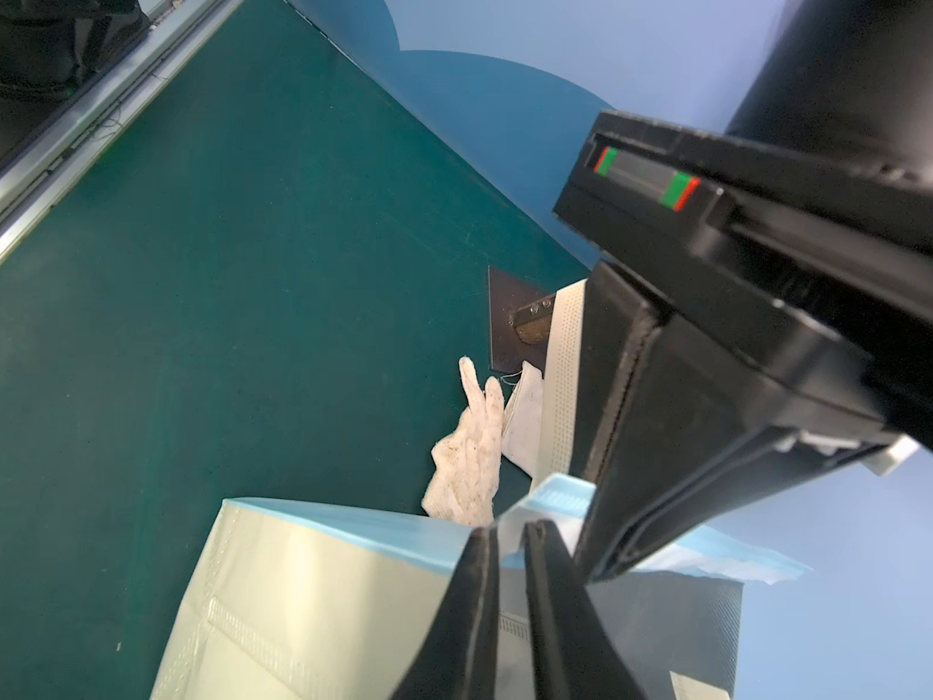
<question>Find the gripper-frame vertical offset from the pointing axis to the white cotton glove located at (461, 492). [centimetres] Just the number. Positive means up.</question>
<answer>-23.8</answer>
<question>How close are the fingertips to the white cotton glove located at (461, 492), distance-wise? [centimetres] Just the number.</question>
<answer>34.0</answer>
